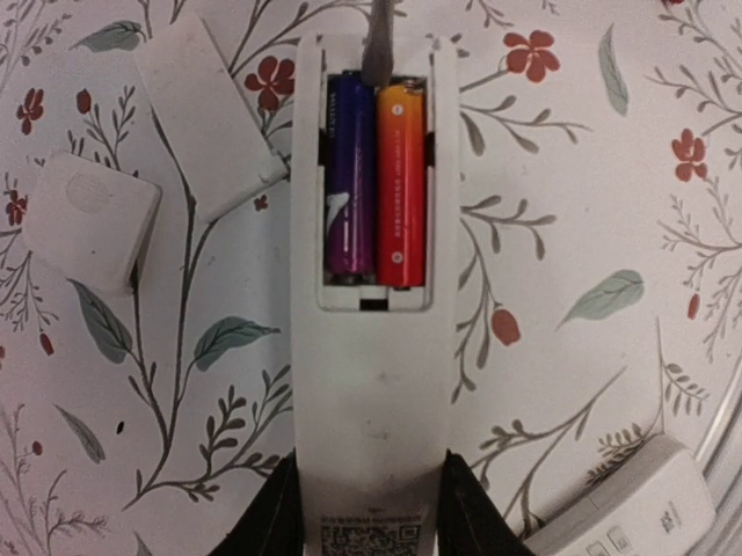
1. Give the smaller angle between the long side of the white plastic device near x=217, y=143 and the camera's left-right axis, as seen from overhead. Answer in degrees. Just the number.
59
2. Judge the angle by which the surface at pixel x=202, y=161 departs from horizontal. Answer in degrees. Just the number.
3
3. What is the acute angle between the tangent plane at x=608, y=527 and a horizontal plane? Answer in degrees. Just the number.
5
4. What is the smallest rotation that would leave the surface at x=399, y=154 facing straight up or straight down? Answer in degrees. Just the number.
3
